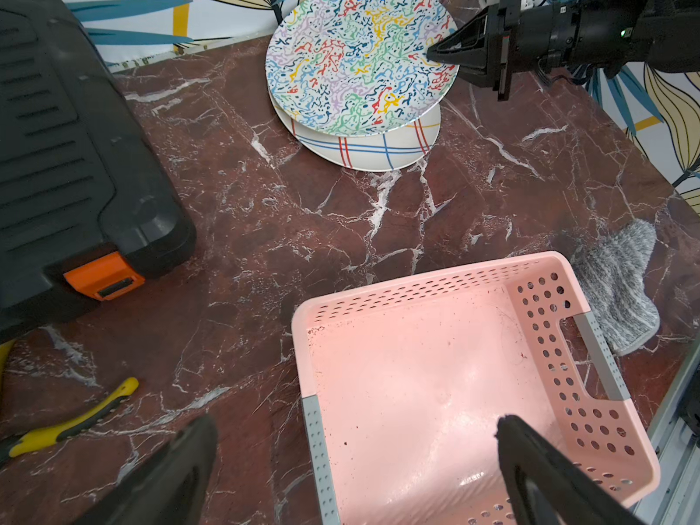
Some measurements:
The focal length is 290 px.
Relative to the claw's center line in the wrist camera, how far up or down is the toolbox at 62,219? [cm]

up by 1.6

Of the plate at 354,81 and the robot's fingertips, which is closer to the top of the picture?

the plate at 354,81

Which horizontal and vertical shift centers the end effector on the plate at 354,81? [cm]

left by 0.1, up by 11.1

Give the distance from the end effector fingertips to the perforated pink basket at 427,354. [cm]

25.2

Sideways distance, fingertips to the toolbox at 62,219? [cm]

left by 21.4

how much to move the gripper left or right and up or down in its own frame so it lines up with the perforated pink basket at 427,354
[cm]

right by 8.1, down by 14.8

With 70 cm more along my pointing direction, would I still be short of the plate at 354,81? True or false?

false

